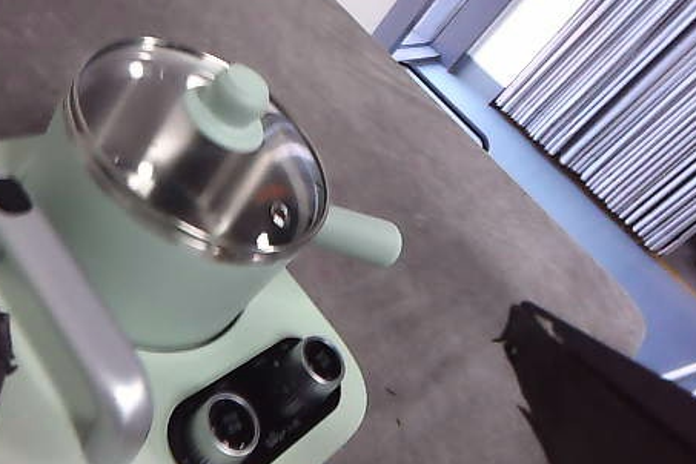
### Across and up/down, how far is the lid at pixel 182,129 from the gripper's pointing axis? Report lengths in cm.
left: 4.2 cm, down: 4.0 cm

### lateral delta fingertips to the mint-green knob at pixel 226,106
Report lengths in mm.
left: 19 mm

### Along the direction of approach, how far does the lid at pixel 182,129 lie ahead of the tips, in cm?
approximately 23.7 cm

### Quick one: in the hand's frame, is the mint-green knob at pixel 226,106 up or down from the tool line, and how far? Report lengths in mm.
down: 29 mm

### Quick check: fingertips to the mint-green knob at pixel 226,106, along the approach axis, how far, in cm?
approximately 24.2 cm

